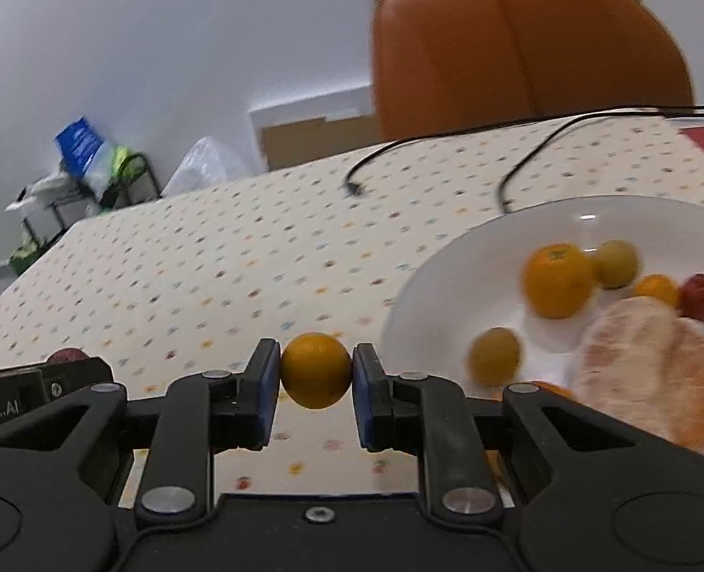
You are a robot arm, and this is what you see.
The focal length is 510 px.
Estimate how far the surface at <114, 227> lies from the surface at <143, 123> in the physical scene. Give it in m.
About 1.458 metres.
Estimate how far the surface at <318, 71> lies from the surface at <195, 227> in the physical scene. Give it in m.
About 1.323 metres.
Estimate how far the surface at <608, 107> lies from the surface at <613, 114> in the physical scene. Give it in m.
About 0.205 metres.
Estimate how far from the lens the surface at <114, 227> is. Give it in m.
About 0.545 metres.
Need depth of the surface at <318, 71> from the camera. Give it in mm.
About 1623 millimetres.
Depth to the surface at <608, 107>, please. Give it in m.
About 0.617 metres.
